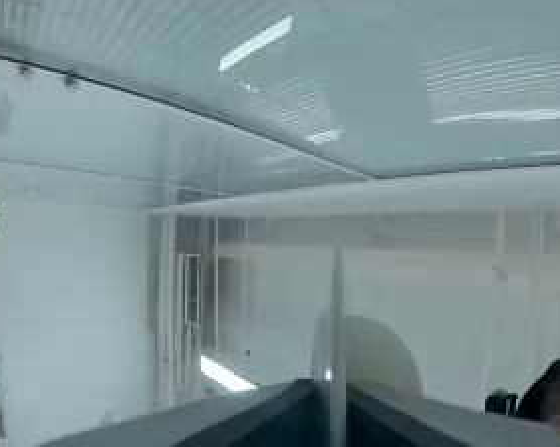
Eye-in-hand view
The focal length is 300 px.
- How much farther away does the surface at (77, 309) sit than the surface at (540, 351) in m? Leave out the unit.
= 1.86
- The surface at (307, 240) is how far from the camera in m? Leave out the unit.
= 2.98
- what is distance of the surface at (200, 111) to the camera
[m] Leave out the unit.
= 0.82
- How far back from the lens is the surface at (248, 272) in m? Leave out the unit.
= 3.67
